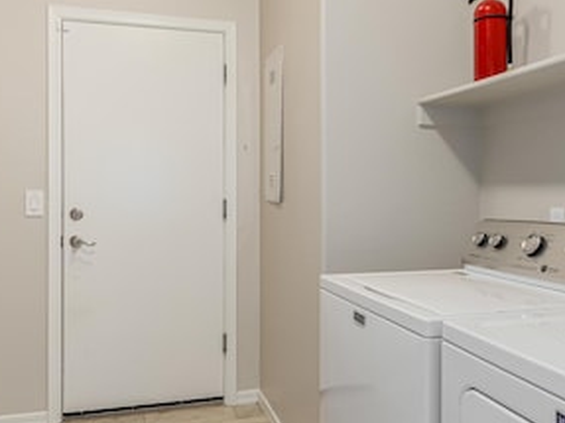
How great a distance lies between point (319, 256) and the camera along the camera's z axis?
1.99 meters

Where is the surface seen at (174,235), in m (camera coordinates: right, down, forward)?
(-0.56, 0.12, 2.98)

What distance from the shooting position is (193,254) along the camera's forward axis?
3002 mm

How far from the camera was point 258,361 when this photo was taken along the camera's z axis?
3075 millimetres

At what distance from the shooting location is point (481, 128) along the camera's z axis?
2048 mm

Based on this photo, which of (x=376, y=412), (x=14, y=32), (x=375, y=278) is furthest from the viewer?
(x=14, y=32)

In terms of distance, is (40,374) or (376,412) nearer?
(376,412)

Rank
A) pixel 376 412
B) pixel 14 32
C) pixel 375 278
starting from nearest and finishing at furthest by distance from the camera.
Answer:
pixel 376 412, pixel 375 278, pixel 14 32

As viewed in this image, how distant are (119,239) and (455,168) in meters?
1.75

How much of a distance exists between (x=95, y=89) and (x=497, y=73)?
6.51 feet

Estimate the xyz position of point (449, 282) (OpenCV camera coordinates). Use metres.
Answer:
(0.48, 0.20, 1.55)

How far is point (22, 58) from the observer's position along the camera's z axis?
9.06 feet

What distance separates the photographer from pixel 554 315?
3.64ft

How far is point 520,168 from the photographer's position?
184 centimetres

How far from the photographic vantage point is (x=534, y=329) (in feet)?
3.27

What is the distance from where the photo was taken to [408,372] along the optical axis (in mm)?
1141

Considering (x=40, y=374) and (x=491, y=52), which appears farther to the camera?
(x=40, y=374)

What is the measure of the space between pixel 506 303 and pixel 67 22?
8.19 ft

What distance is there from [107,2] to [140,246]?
1.26 m

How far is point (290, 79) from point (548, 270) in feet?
4.58

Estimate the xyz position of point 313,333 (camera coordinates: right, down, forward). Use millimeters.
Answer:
(126, 460, 2134)

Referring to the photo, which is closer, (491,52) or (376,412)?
(376,412)

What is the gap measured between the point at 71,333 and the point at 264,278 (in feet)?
3.26
